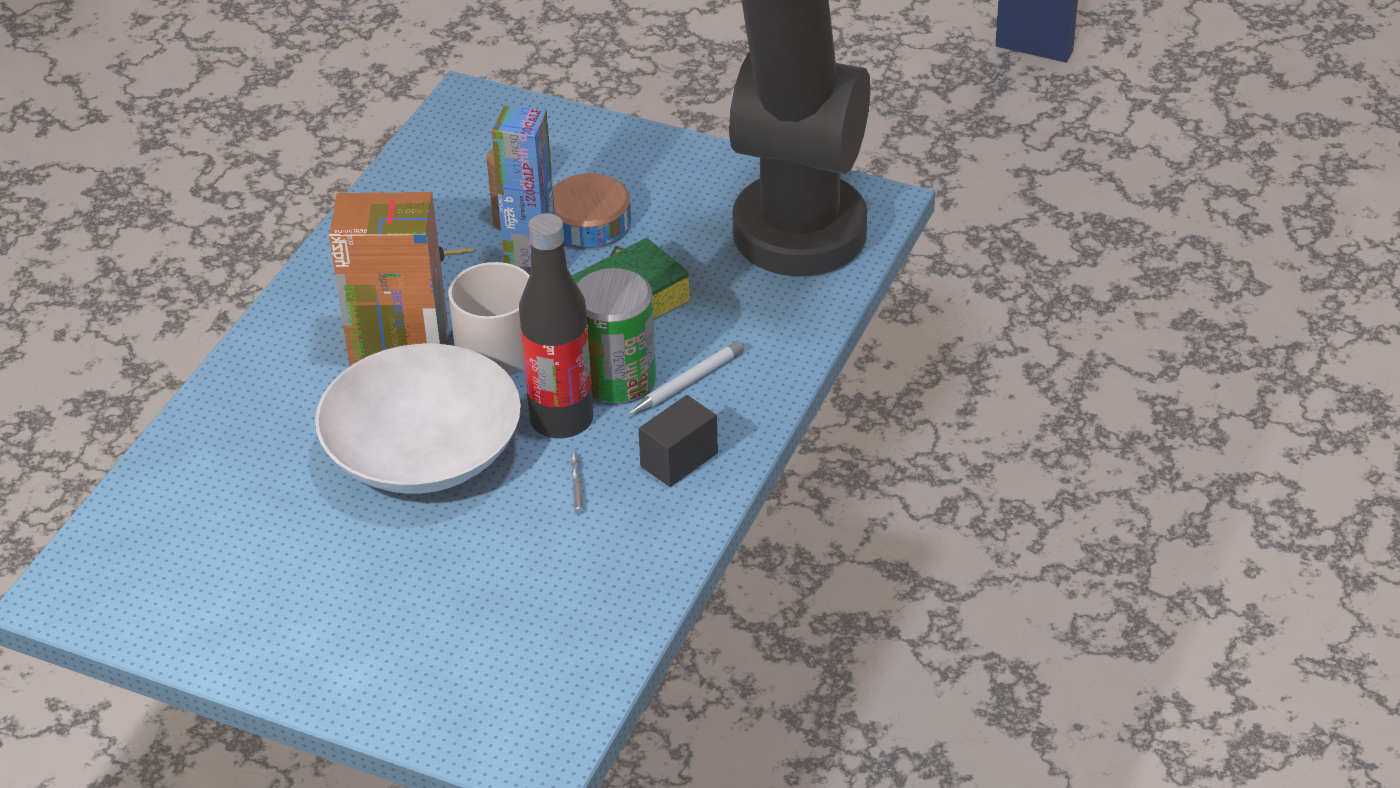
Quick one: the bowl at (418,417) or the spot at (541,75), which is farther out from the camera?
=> The spot at (541,75).
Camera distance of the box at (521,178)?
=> Approx. 7.9 ft.
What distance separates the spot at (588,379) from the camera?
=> Approx. 7.7 ft.
